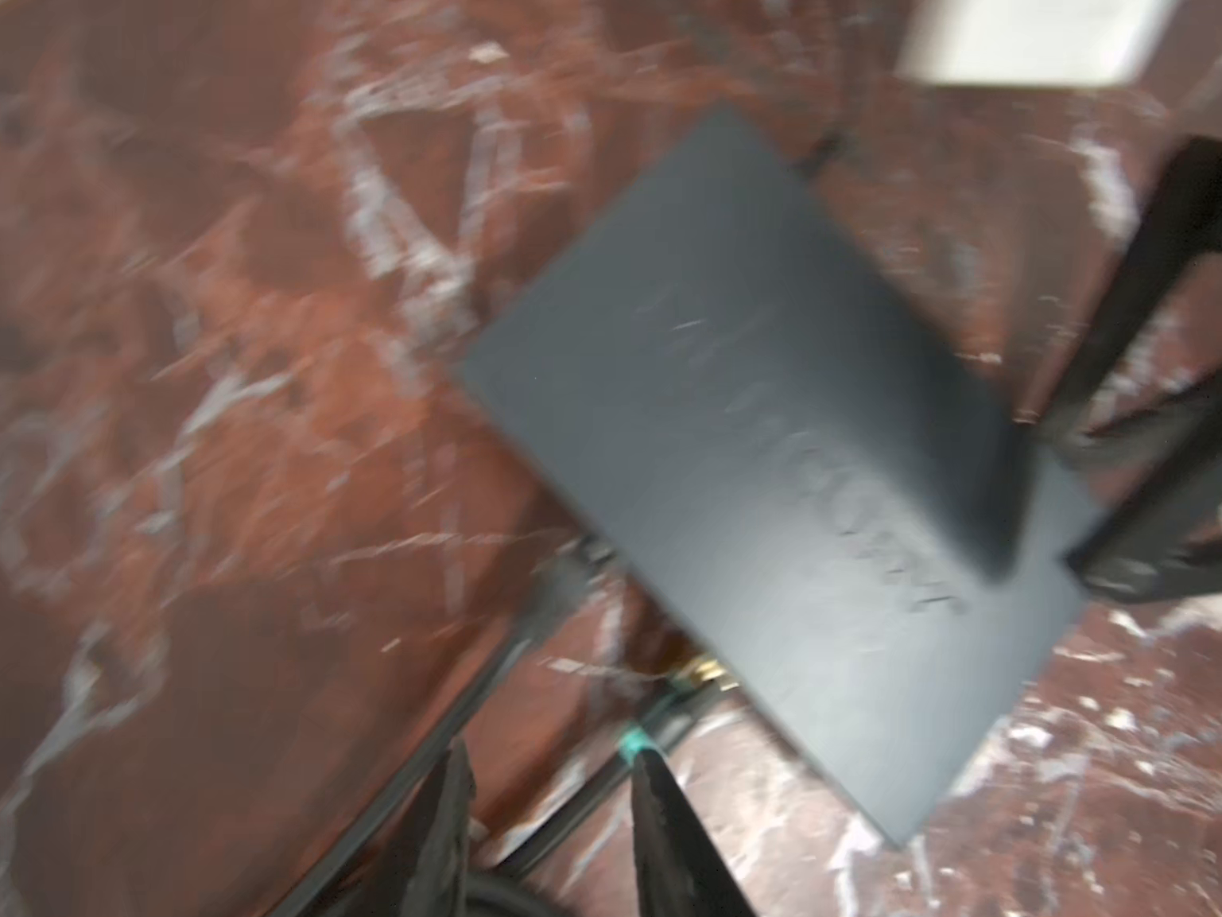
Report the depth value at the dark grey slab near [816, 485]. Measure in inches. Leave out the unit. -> 5.4
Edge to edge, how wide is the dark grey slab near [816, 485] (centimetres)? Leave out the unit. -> 10.1
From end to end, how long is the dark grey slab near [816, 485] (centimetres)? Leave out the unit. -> 15.6
